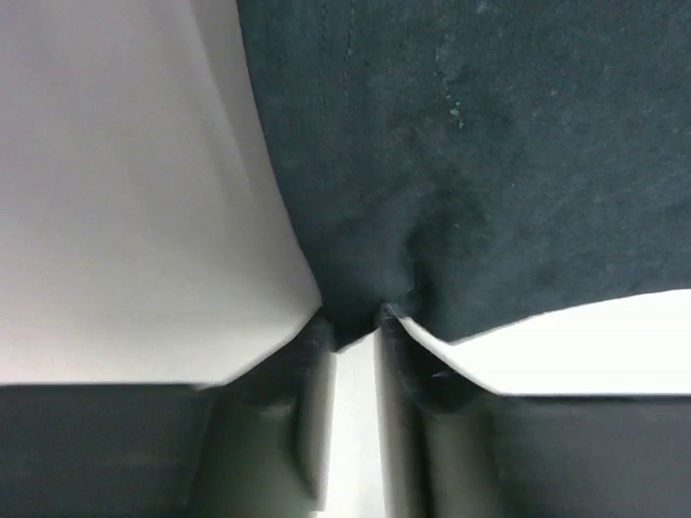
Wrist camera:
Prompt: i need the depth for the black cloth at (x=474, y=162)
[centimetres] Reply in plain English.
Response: It's about 12.7 cm away.

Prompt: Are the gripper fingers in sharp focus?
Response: No, they are blurry

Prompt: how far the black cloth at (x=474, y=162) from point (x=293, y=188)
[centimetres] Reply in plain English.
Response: 5.5 cm

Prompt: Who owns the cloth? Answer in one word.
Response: Unknown

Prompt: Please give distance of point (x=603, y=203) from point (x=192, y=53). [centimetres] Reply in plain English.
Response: Around 13.0 cm, point to point.

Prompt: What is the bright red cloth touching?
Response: The cloth is not bright red but dark, and its lower corner is at the gripper's fingertips.

